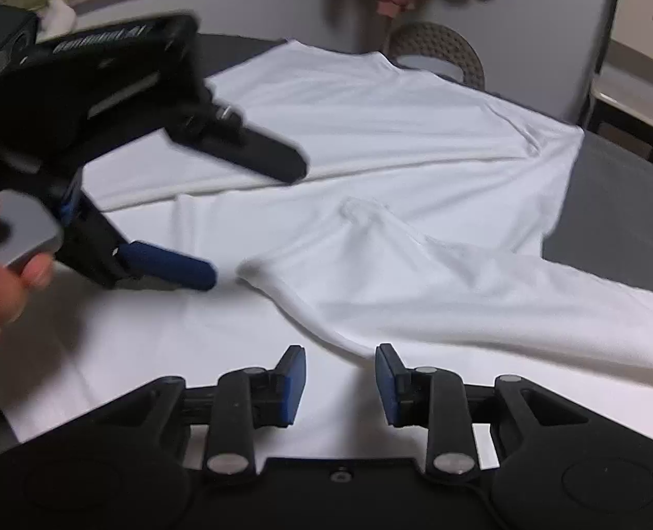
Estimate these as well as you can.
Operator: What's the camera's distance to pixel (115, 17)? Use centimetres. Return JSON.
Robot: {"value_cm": 65.4}
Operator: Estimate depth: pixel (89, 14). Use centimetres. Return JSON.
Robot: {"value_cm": 59.4}
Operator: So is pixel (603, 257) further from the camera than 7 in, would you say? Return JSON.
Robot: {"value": true}
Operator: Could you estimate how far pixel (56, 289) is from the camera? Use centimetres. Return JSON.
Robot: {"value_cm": 20.6}
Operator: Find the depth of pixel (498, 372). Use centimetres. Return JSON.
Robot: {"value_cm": 16.9}
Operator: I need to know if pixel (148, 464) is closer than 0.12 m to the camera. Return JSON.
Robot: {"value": true}
